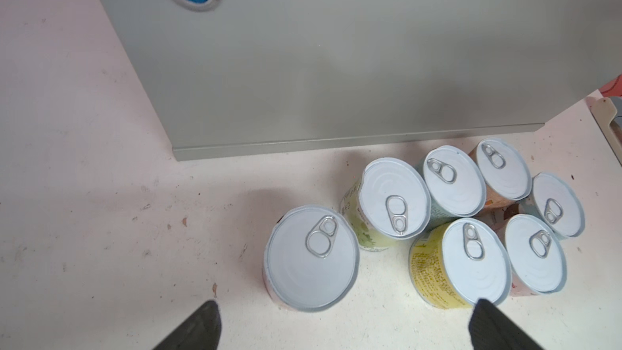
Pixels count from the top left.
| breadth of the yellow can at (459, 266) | 4 inches |
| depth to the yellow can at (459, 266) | 9 inches |
